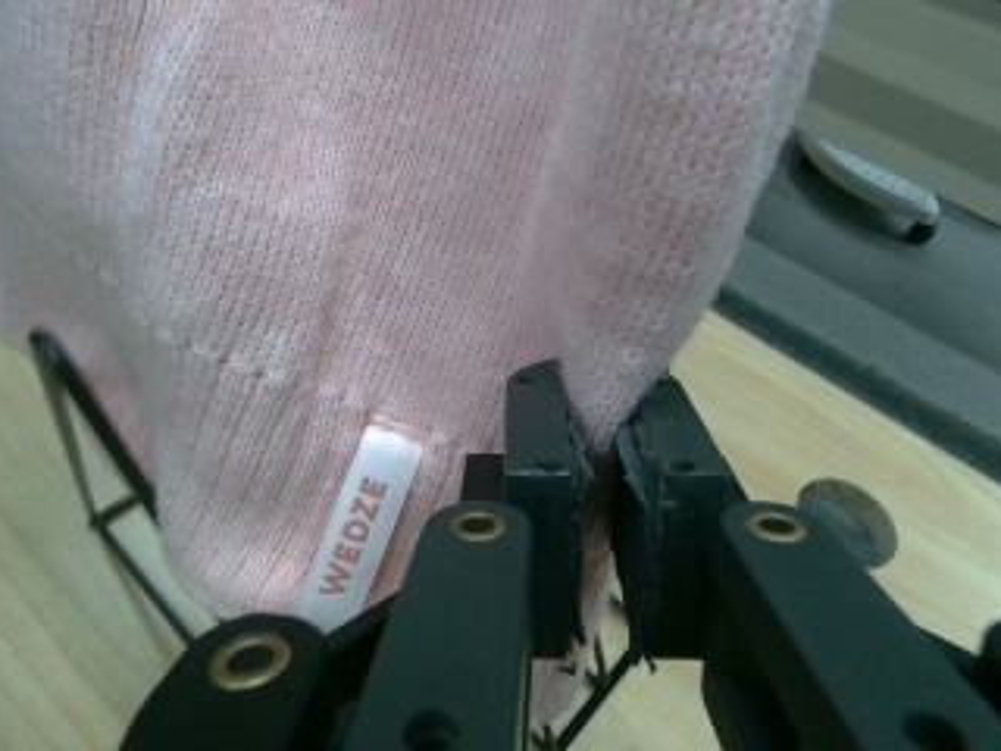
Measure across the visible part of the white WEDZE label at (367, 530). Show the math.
Real span ≈ 1.3 cm
Endpoints: (333, 517), (388, 539)
Apparent span = √((388 − 333)² + (539 − 517)²) = 59 px
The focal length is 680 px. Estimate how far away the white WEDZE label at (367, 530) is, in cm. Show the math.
Depth = focal length × real span ÷ apparent span = 680 × 1.3 ÷ 59 = 15.0 cm
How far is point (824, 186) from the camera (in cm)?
173.0
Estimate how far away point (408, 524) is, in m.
0.144
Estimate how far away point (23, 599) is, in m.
0.247
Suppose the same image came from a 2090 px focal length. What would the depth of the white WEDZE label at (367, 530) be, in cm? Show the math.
Depth = focal length × real span ÷ apparent span = 2090 × 1.3 ÷ 59 = 46.1 cm
